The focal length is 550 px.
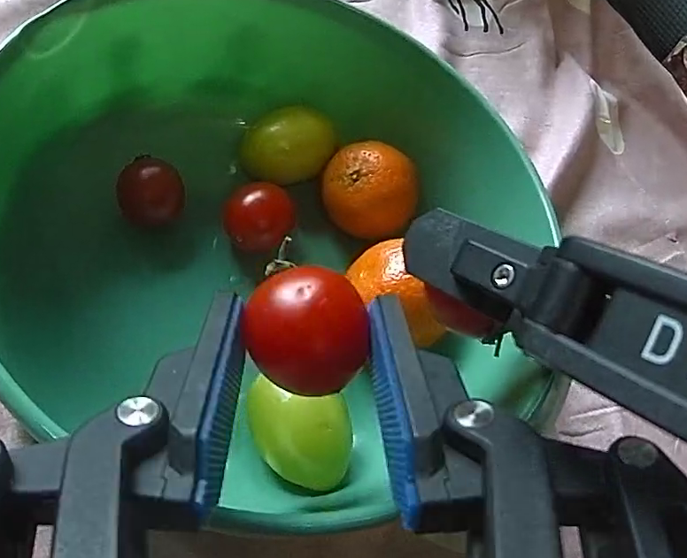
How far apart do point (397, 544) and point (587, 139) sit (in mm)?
306

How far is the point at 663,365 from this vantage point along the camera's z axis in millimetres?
62

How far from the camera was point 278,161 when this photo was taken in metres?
0.23

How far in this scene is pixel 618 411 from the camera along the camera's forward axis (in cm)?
24.3

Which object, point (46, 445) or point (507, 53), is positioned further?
point (507, 53)

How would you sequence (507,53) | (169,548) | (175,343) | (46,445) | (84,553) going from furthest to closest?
(507,53)
(175,343)
(169,548)
(46,445)
(84,553)

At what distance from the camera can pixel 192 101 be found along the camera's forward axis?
0.23 meters

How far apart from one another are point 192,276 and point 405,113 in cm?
11.4

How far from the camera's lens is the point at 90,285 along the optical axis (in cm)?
18.7

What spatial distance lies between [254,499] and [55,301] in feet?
0.32

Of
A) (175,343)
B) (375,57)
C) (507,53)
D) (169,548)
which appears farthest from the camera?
(507,53)

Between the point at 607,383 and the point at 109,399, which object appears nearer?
the point at 607,383

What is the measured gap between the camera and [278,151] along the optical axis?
22.4 centimetres

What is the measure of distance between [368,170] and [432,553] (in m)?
0.16

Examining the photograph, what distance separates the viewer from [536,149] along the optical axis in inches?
13.52

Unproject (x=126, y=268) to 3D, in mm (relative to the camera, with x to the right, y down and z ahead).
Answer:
(-83, -2, 197)

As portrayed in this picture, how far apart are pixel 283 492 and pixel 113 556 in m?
0.12

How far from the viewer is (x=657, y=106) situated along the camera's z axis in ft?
1.52

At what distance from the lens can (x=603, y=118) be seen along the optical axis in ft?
1.31

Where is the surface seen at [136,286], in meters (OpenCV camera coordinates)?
(-0.078, 0.005, 0.197)

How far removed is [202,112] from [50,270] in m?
0.10

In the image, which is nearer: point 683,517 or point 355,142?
point 683,517

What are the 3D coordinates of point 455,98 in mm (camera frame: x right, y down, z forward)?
(47, -74, 213)
